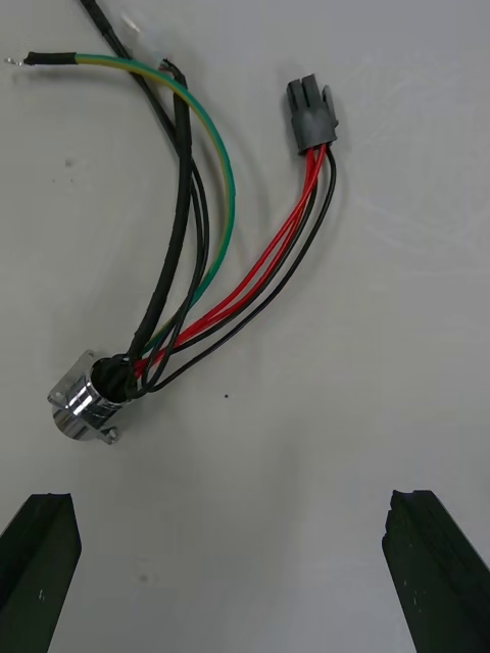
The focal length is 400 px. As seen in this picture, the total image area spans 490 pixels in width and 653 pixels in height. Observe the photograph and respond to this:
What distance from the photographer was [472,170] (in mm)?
162

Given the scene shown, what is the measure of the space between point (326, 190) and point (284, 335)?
2.52 inches

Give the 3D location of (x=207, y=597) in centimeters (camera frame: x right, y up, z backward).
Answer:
(-1.7, -13.8, -20.0)

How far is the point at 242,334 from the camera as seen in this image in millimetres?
178

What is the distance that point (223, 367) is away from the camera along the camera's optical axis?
18.1 cm

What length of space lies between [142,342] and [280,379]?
0.063m

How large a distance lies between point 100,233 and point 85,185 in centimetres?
2.1

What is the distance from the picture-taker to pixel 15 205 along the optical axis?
174mm

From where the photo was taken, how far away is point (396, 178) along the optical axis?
16.4 centimetres

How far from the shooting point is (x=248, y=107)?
0.163 meters

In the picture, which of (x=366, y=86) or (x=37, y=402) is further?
(x=37, y=402)

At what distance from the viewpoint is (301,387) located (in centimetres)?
18.0

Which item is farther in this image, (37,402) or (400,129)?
(37,402)

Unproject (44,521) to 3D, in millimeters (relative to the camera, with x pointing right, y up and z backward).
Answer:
(-46, -46, -92)

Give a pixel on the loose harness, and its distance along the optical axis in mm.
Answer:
[182,224], 167 mm

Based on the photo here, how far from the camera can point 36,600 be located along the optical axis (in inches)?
3.30

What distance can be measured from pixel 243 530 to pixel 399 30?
0.746 ft
